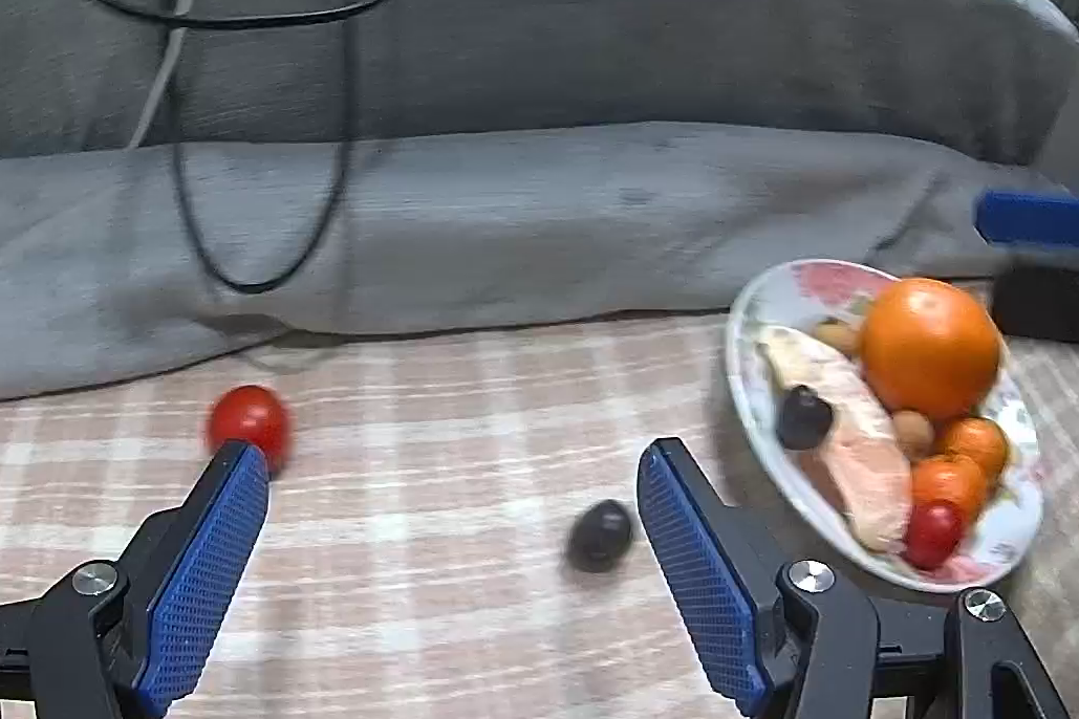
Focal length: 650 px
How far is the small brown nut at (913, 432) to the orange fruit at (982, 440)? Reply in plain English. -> My estimate is 3.6cm.
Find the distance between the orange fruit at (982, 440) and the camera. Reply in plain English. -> The camera is 20.1cm from the orange fruit at (982, 440).
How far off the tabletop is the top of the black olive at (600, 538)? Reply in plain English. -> Its top is 2.0cm up.
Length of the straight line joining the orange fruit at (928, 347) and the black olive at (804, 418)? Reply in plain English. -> They're about 7.7cm apart.
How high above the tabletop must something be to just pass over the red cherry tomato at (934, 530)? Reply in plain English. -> It reaches 4.7cm.
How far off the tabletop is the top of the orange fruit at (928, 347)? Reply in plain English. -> It reaches 6.8cm.
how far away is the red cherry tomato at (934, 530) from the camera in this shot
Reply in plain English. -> Estimated at 16.6cm.
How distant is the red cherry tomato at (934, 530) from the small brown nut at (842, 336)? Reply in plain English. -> Estimated: 10.6cm.
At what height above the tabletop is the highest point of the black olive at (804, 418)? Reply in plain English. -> Its top is 4.2cm up.
